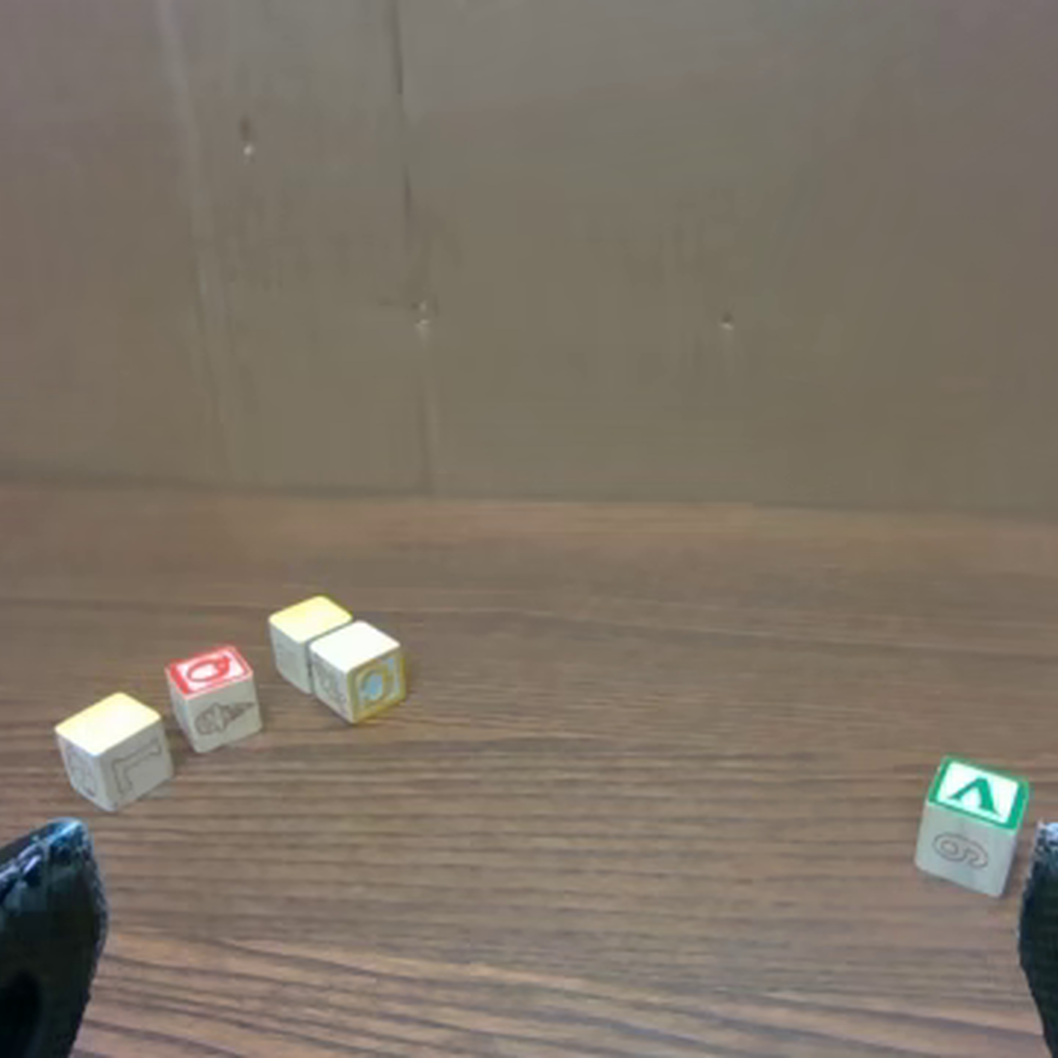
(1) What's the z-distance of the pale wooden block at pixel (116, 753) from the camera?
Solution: approximately 367 mm
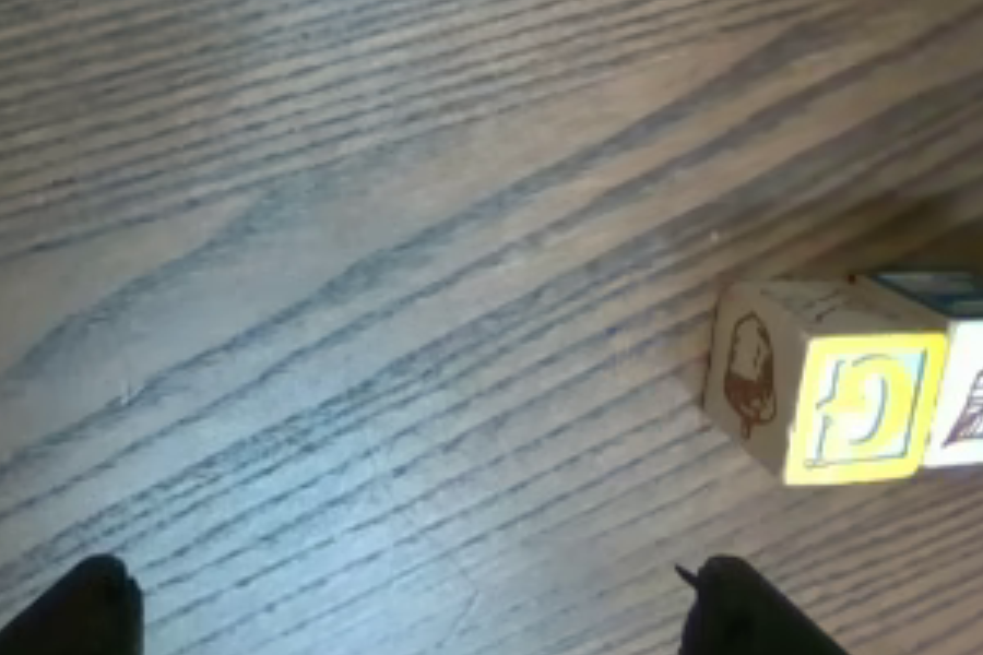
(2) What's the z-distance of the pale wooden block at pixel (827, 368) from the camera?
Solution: approximately 190 mm
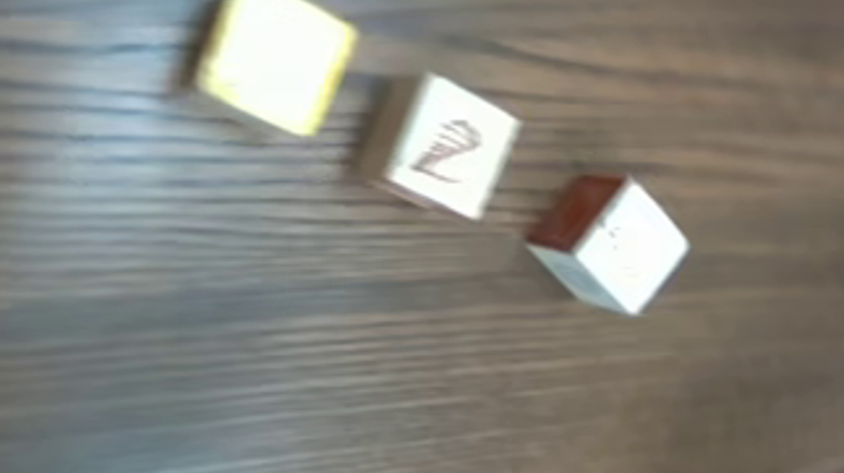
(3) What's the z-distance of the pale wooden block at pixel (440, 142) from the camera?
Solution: approximately 227 mm
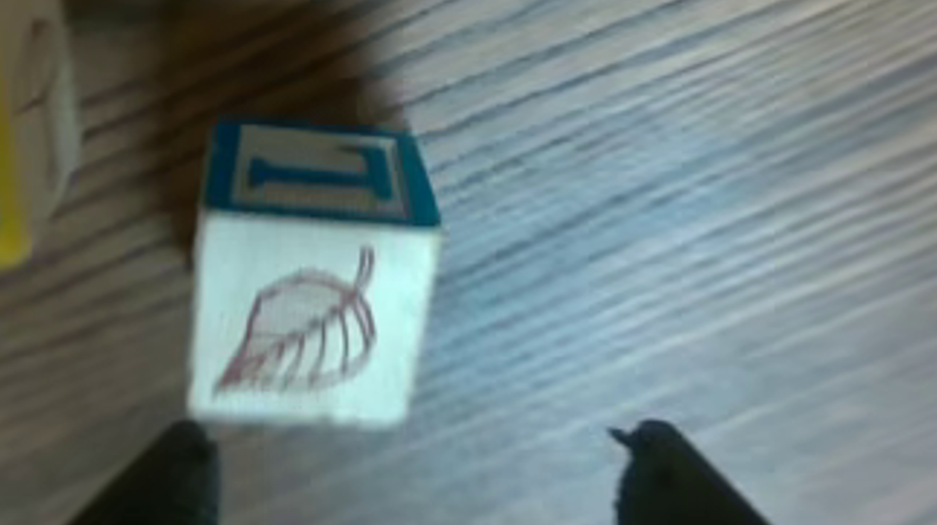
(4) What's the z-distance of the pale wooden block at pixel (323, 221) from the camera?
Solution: approximately 110 mm
